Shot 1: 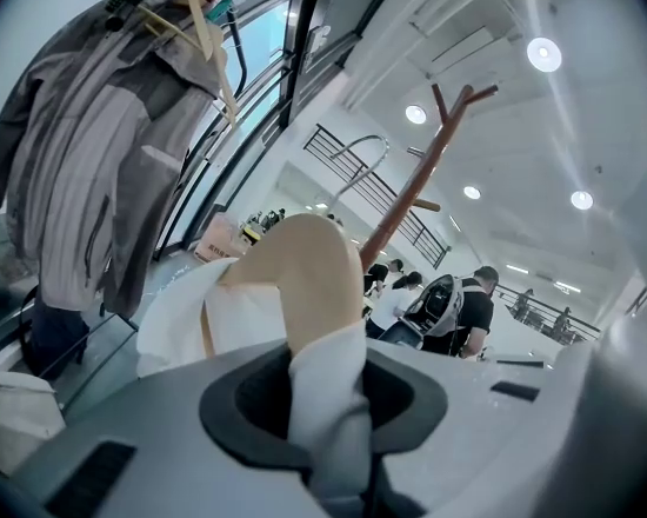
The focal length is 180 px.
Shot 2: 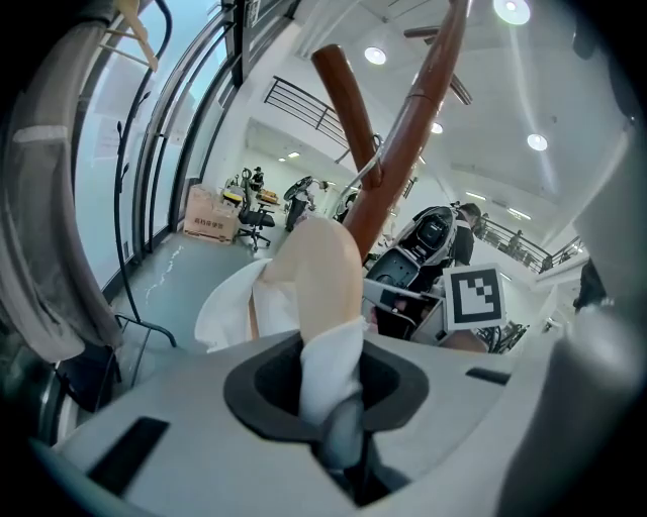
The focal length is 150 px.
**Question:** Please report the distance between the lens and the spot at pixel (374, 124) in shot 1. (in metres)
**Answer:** 4.20 m

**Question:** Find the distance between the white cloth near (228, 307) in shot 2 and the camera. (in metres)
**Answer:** 0.13 m

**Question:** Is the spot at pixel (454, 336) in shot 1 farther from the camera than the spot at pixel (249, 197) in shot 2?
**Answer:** no

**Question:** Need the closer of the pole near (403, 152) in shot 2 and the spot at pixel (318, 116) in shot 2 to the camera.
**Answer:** the pole near (403, 152) in shot 2

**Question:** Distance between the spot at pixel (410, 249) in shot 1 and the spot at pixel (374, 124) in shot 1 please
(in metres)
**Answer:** 3.97 m

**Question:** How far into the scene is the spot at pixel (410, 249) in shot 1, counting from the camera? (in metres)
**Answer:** 5.45 m

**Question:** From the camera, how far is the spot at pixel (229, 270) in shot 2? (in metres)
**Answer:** 1.64 m

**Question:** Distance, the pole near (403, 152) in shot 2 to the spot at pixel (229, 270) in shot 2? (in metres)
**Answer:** 1.95 m

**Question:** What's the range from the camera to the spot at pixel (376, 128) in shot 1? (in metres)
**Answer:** 4.24 m

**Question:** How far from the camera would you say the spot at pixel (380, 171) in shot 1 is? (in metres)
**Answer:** 4.63 m

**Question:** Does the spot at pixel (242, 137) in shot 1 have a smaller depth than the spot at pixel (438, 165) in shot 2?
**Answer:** yes

